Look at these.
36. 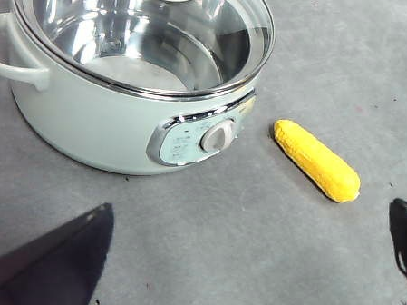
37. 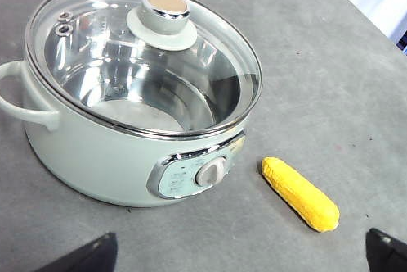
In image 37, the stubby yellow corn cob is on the right.
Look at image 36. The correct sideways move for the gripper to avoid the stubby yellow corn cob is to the left.
